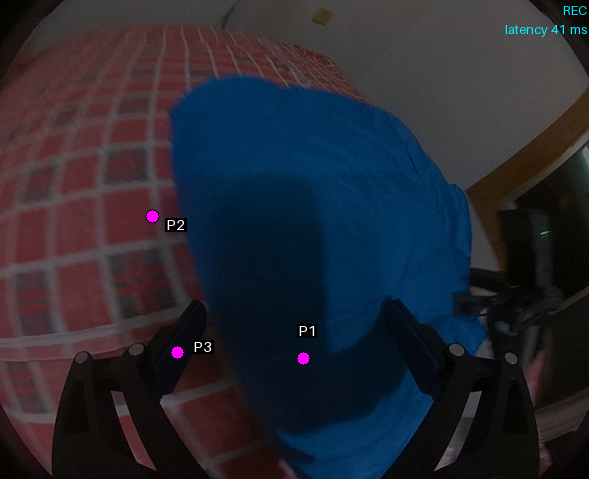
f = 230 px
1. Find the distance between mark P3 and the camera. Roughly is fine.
74 mm
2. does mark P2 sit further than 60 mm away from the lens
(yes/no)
yes
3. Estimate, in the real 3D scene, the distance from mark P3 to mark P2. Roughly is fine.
105 mm
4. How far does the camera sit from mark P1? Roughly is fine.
92 mm
